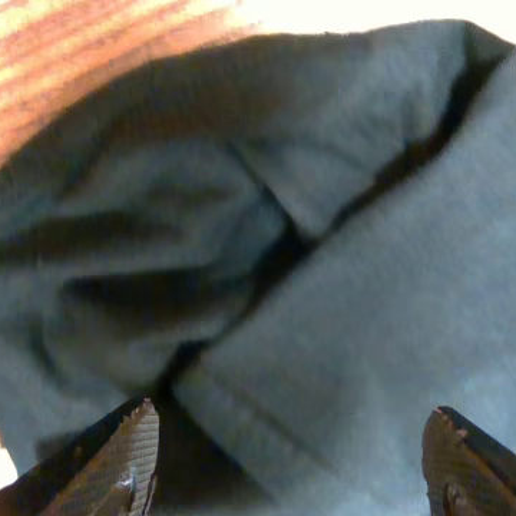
How far ahead along the tool axis is the fabric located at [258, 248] from the TCP?
A. 0.072 metres
B. 0.153 metres
Answer: A. 0.072 metres
Is the tool tip left of the fabric?
A. Yes
B. No
Answer: B. No
In the wrist image, what vertical offset does the fabric have from the end effector's pointing axis, in m?
Answer: 0.006 metres up
